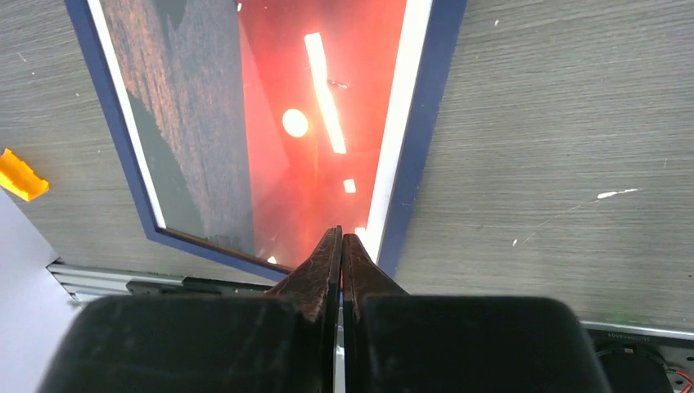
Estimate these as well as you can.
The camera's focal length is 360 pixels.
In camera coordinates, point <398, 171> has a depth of 32.1 centimetres.
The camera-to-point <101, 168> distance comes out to 45.7 centimetres.
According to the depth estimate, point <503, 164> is 29.4 centimetres from the camera.
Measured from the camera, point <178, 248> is 48.6 centimetres away.
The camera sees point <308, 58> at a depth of 28.6 centimetres.
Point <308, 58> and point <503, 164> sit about 18.3 centimetres from each other.
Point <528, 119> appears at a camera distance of 26.8 centimetres.
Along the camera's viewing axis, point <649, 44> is 22.2 centimetres out.
